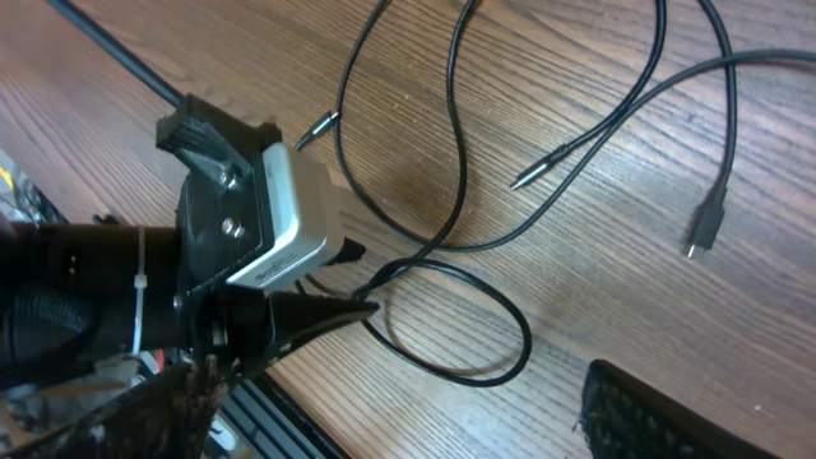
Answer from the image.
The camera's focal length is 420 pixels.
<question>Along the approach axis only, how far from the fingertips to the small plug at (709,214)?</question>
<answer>The forward distance from the fingertips along the gripper's pointing direction to the small plug at (709,214) is 0.136 m.</answer>
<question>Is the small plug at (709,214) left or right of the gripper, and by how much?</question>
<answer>Laterally, the small plug at (709,214) lies away from the gripper tips by 0.166 m right.</answer>
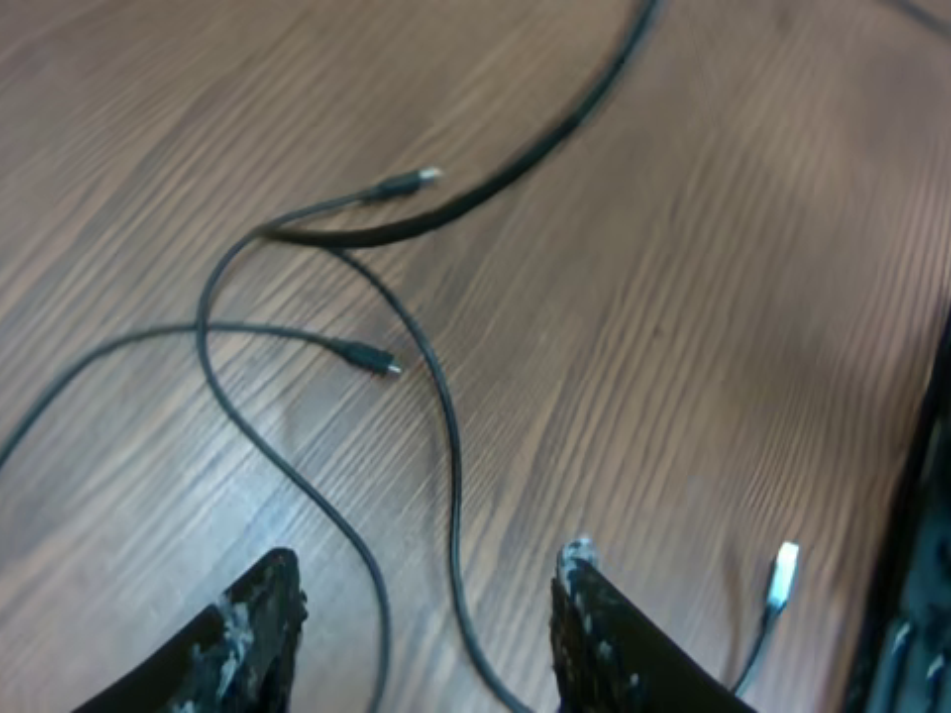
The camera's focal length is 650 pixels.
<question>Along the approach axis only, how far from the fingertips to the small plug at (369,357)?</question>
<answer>The forward distance from the fingertips along the gripper's pointing direction to the small plug at (369,357) is 0.241 m.</answer>
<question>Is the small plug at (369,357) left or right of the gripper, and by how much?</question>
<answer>Laterally, the small plug at (369,357) lies away from the gripper tips by 0.036 m left.</answer>
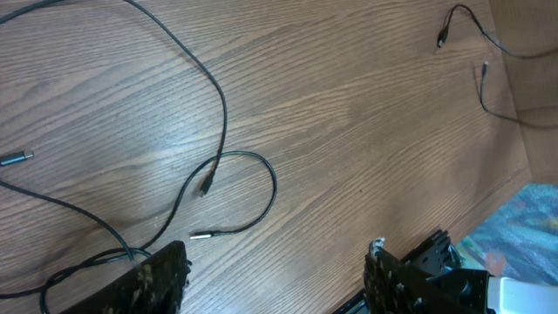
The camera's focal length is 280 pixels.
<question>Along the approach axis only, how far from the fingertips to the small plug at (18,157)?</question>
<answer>The forward distance from the fingertips along the gripper's pointing direction to the small plug at (18,157) is 0.213 m.</answer>
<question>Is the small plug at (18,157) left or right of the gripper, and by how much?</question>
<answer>Laterally, the small plug at (18,157) lies away from the gripper tips by 0.294 m left.</answer>
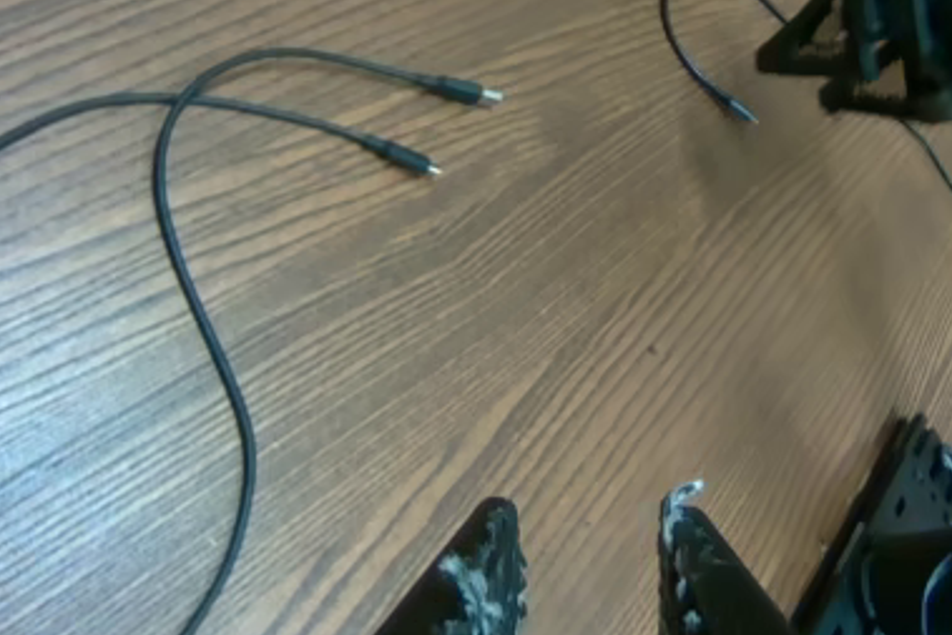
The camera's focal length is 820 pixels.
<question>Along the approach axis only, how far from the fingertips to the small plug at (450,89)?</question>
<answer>The forward distance from the fingertips along the gripper's pointing direction to the small plug at (450,89) is 0.378 m.</answer>
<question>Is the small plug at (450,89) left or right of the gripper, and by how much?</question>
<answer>Laterally, the small plug at (450,89) lies away from the gripper tips by 0.084 m left.</answer>
